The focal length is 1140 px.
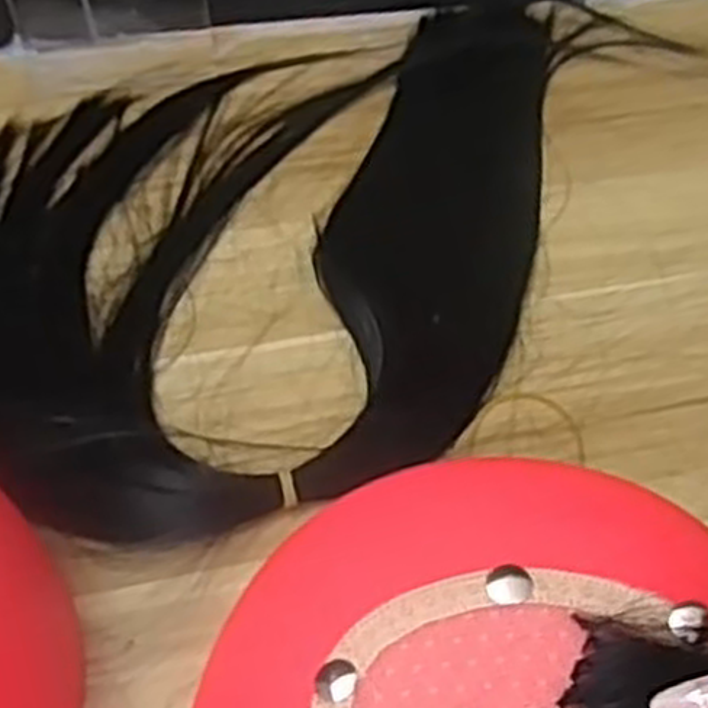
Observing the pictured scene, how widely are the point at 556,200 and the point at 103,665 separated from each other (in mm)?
262

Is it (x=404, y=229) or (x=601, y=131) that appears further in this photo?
(x=601, y=131)

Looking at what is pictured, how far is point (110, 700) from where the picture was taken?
0.352m

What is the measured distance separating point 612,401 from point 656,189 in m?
0.116

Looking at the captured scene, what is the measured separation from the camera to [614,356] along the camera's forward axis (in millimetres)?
430

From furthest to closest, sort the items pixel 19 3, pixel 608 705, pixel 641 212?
pixel 19 3
pixel 641 212
pixel 608 705

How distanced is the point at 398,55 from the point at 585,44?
3.51 inches

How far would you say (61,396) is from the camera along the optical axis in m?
0.420

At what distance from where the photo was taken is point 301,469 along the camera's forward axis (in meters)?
0.386

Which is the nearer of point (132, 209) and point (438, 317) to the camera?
point (438, 317)

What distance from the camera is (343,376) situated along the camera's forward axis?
42.5 cm

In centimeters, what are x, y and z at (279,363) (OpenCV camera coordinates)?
(-2.7, 0.4, 43.0)

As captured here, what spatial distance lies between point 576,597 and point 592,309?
229 millimetres

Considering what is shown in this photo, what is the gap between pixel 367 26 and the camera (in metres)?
0.552

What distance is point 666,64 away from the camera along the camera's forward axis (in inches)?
21.25

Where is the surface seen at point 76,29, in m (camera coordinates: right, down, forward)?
(-0.119, -0.139, 0.537)

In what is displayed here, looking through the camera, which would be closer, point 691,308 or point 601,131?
point 691,308

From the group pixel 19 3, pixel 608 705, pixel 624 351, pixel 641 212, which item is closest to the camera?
pixel 608 705

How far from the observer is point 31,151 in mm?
501

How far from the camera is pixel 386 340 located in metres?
0.425

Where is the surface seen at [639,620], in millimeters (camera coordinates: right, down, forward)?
(59, 55, 227)

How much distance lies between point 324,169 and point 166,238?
0.235 feet

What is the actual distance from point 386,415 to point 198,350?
79 mm
